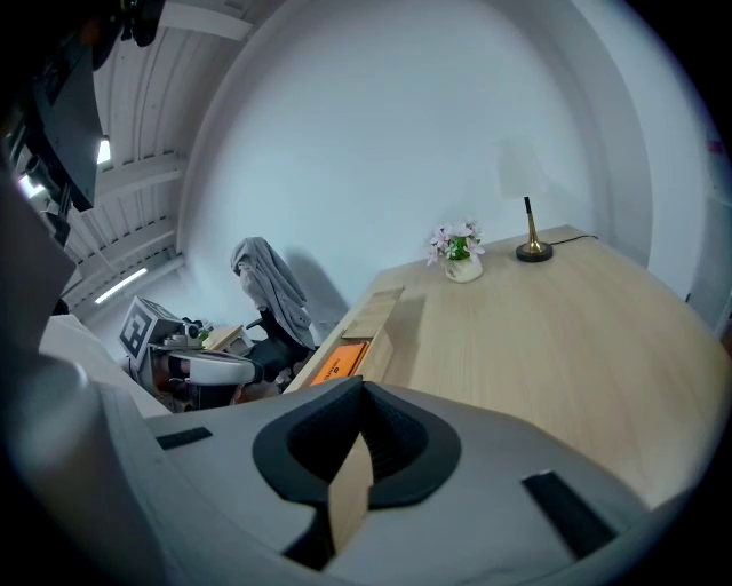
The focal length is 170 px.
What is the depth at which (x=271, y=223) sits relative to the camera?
1206 millimetres

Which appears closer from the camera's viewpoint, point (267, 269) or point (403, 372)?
point (403, 372)

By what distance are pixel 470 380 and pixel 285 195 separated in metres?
1.34

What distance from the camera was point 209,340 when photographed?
4.967ft

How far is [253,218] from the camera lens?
1251mm

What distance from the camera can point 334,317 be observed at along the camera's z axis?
141.4cm

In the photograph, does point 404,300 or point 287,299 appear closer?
point 404,300

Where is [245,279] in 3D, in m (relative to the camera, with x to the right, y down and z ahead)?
(-0.673, -0.060, 0.863)

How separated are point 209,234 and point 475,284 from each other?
8.799 feet

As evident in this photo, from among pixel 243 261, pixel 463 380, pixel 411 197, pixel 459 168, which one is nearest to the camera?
pixel 463 380

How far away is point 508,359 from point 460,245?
32.9 centimetres

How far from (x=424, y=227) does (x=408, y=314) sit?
509mm

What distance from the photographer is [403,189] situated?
753 mm

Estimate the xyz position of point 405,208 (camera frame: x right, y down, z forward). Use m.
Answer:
(0.204, -0.404, 0.795)

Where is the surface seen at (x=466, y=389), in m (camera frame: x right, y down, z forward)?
(0.167, 0.164, 0.237)

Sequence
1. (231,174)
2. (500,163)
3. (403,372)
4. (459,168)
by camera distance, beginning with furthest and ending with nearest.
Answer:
(231,174), (459,168), (500,163), (403,372)

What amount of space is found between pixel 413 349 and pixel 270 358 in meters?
1.05

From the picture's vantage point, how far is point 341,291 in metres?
1.25

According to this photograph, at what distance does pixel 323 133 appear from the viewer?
2.445 feet

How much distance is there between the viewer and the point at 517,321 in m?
0.29

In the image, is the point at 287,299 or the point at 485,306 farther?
the point at 287,299

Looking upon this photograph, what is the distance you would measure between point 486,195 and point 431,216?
0.27 metres

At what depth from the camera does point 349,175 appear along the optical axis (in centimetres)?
82.0
